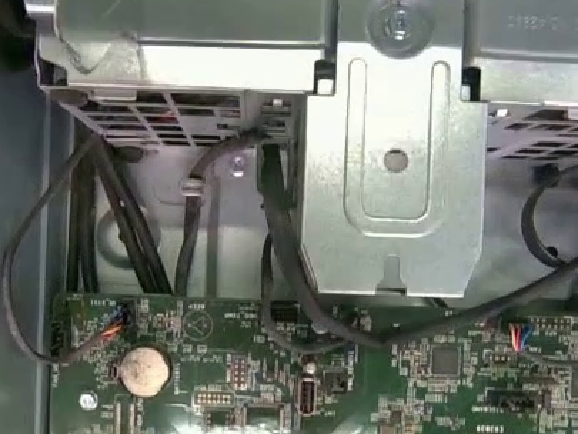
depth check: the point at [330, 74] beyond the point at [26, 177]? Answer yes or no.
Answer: No.
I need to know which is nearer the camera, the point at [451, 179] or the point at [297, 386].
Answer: point at [451, 179]
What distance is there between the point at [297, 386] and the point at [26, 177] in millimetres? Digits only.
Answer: 132
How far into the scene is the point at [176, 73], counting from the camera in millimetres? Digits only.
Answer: 154
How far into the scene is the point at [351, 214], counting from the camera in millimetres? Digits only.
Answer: 152
